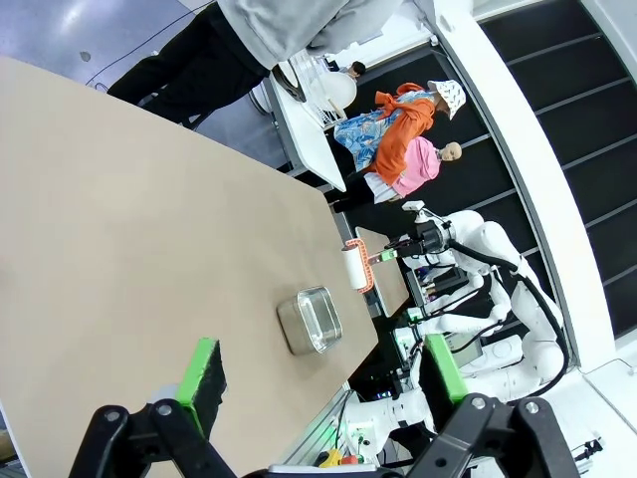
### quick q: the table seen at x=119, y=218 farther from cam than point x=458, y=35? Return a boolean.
false

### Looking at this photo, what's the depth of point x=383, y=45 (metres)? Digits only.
3.743

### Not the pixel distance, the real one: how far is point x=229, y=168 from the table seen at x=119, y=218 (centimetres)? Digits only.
35.1

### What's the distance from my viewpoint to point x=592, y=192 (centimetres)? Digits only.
308.9

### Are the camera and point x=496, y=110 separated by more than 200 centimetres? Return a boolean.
true

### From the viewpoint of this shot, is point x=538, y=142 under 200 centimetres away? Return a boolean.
false

